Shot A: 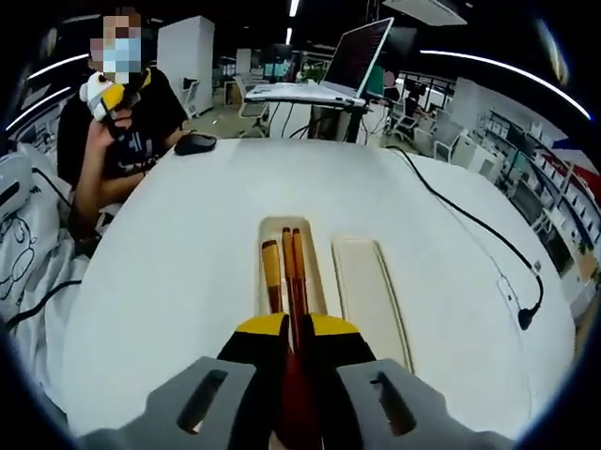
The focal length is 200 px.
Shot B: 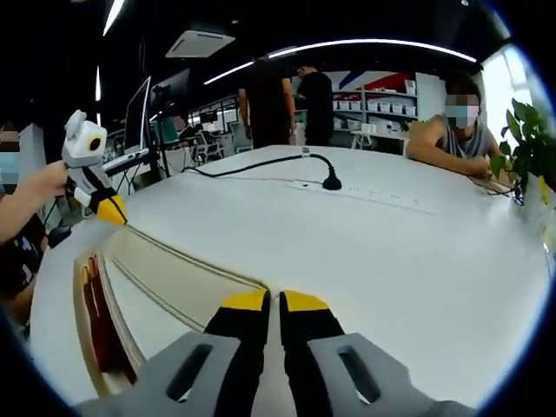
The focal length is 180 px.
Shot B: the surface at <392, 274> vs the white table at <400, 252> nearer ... surface at <392, 274>
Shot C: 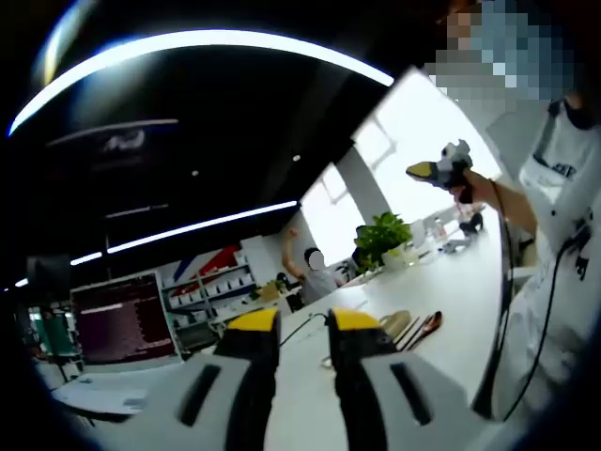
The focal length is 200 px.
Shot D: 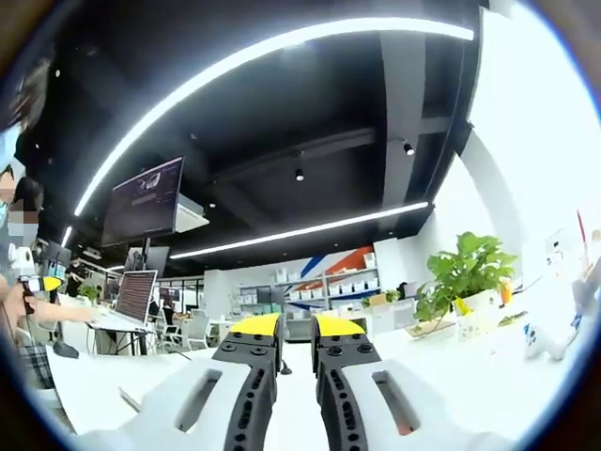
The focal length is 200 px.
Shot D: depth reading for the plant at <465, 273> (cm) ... 48.8
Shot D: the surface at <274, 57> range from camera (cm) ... 148.2
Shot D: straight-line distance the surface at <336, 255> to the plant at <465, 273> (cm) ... 500.4
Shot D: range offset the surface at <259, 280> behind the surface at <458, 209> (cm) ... 307.5
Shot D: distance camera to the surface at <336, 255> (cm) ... 542.5
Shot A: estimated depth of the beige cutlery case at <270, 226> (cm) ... 21.2
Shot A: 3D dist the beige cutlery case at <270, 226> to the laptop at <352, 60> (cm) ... 50.7
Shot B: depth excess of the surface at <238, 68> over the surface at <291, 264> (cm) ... 338.2
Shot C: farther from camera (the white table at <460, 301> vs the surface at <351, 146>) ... surface at <351, 146>
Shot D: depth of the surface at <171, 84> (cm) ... 138.2
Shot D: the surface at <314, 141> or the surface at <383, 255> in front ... surface at <314, 141>
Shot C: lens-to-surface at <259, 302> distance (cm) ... 316.0
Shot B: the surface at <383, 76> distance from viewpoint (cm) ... 303.9
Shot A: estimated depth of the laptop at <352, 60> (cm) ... 38.1
